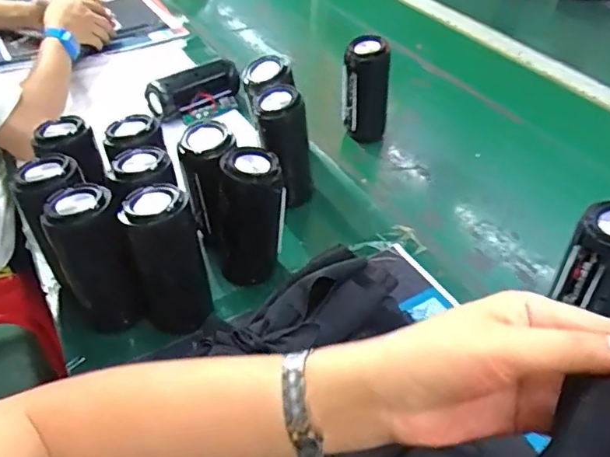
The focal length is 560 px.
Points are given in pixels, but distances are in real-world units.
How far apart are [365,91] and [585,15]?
743 millimetres

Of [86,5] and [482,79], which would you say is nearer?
[86,5]

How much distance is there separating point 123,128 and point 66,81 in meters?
0.304

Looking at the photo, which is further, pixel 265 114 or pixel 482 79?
pixel 482 79

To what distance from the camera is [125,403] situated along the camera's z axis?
0.318m

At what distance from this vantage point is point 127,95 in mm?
970

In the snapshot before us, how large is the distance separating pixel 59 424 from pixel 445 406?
0.692 ft

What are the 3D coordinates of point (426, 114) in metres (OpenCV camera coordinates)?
(0.224, -0.210, 1.025)

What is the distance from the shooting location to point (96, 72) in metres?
0.891

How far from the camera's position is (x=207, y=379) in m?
0.325

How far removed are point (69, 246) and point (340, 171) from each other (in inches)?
13.55

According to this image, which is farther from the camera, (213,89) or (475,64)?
(475,64)

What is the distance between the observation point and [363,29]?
1108 millimetres

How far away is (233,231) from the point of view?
56.4 centimetres

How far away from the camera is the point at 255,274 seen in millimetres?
603

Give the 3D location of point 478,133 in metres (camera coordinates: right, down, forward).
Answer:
(0.306, -0.168, 0.982)

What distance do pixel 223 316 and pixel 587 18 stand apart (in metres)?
1.077

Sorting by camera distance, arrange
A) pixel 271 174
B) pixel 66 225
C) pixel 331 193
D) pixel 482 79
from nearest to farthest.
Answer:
pixel 66 225, pixel 271 174, pixel 331 193, pixel 482 79

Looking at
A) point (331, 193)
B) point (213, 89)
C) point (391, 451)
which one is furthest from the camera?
point (213, 89)

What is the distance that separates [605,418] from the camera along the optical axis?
23.8cm

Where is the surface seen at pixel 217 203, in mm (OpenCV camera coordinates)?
(-89, -26, 561)

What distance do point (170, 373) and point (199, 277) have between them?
0.234m

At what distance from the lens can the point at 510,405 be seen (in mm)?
285
